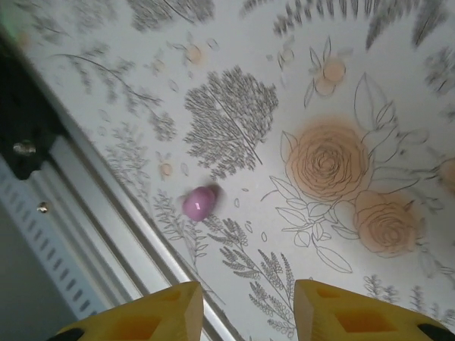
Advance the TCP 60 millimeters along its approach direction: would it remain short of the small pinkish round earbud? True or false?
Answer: True
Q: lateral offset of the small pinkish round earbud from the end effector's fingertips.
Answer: Left: 26 millimeters
